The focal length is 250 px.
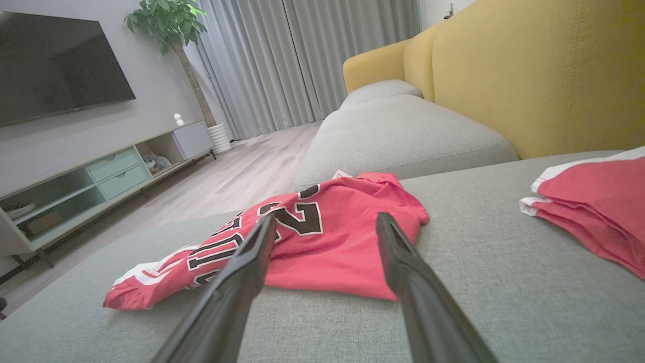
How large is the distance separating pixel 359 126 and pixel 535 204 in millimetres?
697

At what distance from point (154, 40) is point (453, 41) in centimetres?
338.4

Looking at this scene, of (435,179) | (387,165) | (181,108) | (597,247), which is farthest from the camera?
(181,108)

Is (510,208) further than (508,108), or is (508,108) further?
(508,108)

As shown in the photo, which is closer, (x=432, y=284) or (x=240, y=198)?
(x=432, y=284)

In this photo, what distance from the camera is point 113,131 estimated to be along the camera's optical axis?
7.372ft

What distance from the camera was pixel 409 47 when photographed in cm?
199.6

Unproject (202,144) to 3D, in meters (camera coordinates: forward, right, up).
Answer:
(2.855, -1.387, 0.662)

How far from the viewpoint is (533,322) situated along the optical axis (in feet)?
0.530

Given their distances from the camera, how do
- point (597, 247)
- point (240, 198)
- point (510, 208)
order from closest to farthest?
point (597, 247) < point (510, 208) < point (240, 198)

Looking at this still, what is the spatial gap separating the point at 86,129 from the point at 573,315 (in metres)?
2.950

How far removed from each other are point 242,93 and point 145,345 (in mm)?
4053

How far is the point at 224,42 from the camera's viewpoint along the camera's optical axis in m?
3.438

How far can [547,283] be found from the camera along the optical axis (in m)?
0.182

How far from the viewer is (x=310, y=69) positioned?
11.218 ft

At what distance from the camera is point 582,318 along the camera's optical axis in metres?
0.155

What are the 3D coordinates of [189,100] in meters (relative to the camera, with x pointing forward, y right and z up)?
(3.245, -1.766, 1.344)

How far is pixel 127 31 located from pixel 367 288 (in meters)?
3.653

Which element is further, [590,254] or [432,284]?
[590,254]

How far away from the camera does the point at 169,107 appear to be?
2.910 meters

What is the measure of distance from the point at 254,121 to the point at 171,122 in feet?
4.171

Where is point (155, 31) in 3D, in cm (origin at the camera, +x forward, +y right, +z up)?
(262.6, -182.7, 187.0)

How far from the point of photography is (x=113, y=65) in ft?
7.392
